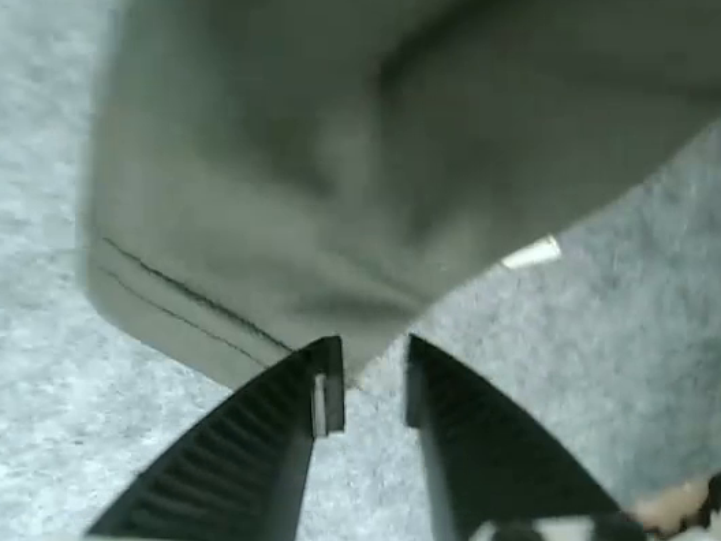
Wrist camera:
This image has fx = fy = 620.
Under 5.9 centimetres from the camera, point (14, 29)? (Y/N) N
